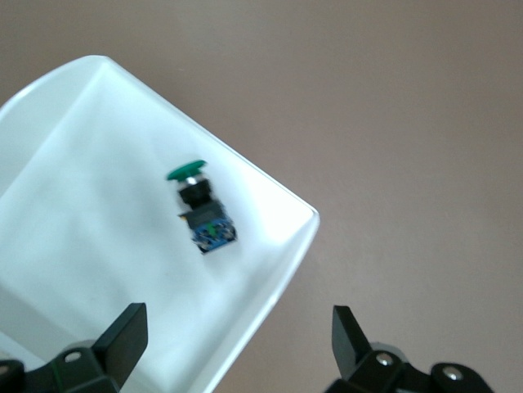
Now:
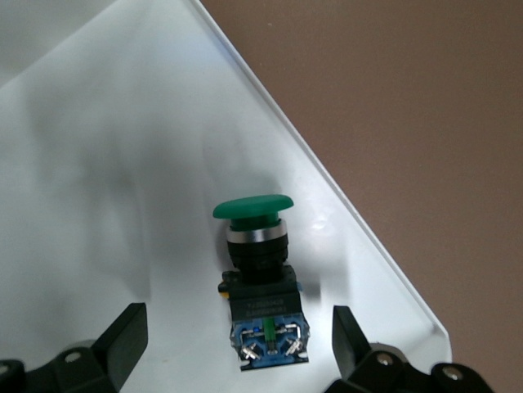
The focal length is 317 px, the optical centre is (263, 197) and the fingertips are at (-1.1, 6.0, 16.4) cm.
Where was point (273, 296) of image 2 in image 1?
[207, 211]
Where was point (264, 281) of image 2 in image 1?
[200, 204]
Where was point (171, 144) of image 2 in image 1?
[135, 153]
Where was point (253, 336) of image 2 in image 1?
[203, 235]
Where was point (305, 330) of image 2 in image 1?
[230, 224]
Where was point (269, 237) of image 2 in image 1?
[197, 181]
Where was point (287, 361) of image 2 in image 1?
[224, 242]
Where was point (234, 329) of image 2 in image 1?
[192, 234]
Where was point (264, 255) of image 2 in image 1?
[197, 191]
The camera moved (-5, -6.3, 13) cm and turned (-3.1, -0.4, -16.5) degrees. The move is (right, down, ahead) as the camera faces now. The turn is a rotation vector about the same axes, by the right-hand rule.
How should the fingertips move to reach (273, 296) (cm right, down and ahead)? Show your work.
In image 1: (207, 211)
Lens distortion: small
With the camera's turn undone = (207, 211) rotated by (3.1, 0.4, 16.5) degrees = (210, 178)
Parallax in y = 178 − 296 = -118 px
Pixels from centre = 178 − 197 = -19 px
Depth = (focal length × move down − pixels from centre × move ahead) ÷ parallax = (317 × (-6.3) − (-19) × 13) ÷ (-118) = (-1997.1 − (-247)) ÷ (-118) = -1750.1 ÷ (-118) = 14.8 cm
Right of the camera = (x − centre x) × depth ÷ focal length = (273 − 263) × 14.8 ÷ 317 = 0.5 cm
Down from the camera = (y − centre y) × depth ÷ focal length = (296 − 197) × 14.8 ÷ 317 = 4.6 cm
Offset = (right, down, depth) − fingertips = (0.5, 4.6, 14.8) − (-1.1, 6.0, 16.4) = (1.6, -1.4, -1.6) cm
Is that point where the fingertips would close? maybe
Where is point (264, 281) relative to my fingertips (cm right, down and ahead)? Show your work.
In image 1: (200, 204)
Lens distortion: small
With the camera's turn undone = (200, 204) rotated by (3.1, 0.4, 16.5) degrees = (205, 169)
Parallax in y = 169 − 281 = -112 px
Pixels from centre = 169 − 197 = -28 px
Depth = (focal length × move down − pixels from centre × move ahead) ÷ parallax = (317 × (-6.3) − (-28) × 13) ÷ (-112) = (-1997.1 − (-364)) ÷ (-112) = -1633.1 ÷ (-112) = 14.6 cm
Right of the camera = (x − centre x) × depth ÷ focal length = (264 − 263) × 14.6 ÷ 317 = 0.0 cm
Down from the camera = (y − centre y) × depth ÷ focal length = (281 − 197) × 14.6 ÷ 317 = 3.9 cm
Offset = (right, down, depth) − fingertips = (0.0, 3.9, 14.6) − (-1.1, 6.0, 16.4) = (1.1, -2.1, -1.8) cm
Is that point where the fingertips would close? no
